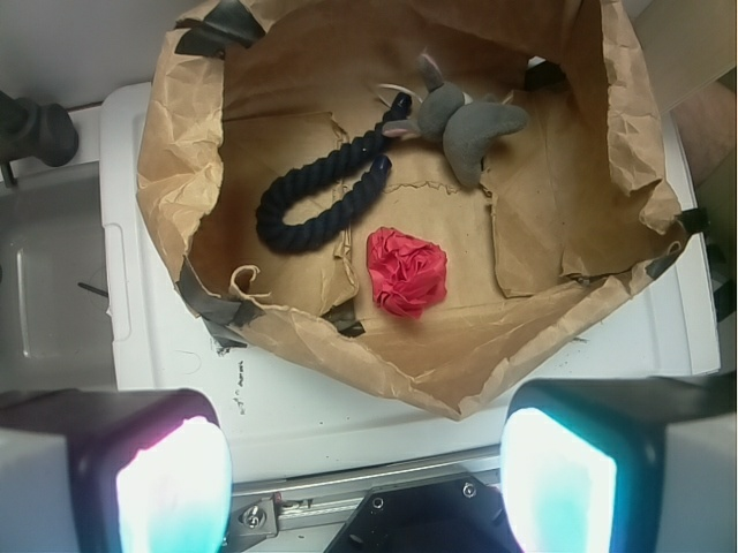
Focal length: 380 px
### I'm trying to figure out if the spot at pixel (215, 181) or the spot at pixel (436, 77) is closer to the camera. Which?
spot at pixel (215, 181)

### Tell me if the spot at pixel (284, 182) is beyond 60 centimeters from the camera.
nope

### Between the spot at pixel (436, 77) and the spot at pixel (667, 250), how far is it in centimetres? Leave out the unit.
16.6

